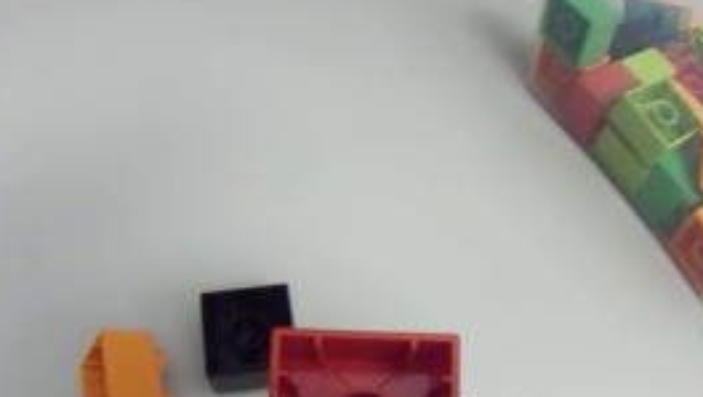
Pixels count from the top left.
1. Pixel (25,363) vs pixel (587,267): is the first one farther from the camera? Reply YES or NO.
NO
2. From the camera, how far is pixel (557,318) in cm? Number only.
23.4
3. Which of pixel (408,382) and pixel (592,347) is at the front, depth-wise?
pixel (408,382)
